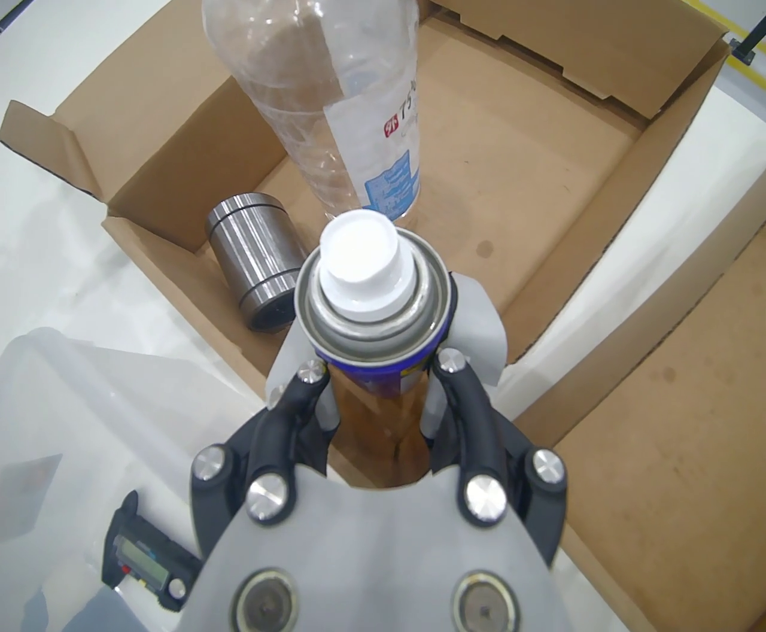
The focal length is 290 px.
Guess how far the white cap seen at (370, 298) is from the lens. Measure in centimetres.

6.8 centimetres

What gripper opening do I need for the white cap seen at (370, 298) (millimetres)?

24 millimetres

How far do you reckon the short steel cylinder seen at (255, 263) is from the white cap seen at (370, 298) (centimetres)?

11.1 centimetres

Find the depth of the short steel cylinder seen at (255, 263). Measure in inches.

6.1 inches

